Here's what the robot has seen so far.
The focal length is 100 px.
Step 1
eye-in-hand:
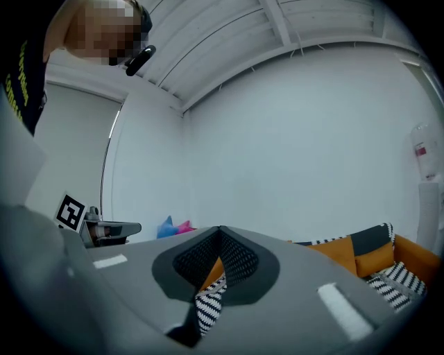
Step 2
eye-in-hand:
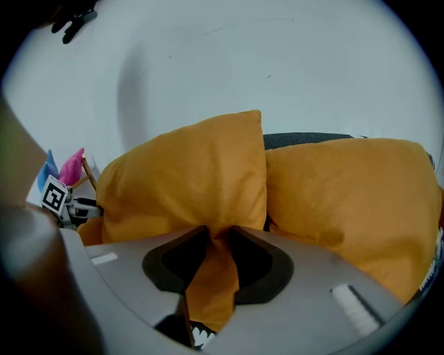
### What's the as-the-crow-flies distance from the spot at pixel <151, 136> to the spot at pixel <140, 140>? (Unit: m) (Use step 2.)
0.076 m

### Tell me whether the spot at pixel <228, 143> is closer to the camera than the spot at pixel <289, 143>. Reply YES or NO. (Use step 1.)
NO

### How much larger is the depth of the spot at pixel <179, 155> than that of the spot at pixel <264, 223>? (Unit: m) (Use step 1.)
0.670 m

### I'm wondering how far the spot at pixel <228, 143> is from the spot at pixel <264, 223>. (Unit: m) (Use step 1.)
0.953 m

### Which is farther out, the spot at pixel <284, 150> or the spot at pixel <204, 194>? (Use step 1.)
The spot at pixel <204, 194>

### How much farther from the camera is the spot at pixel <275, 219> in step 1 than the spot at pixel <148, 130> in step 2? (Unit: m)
0.498 m

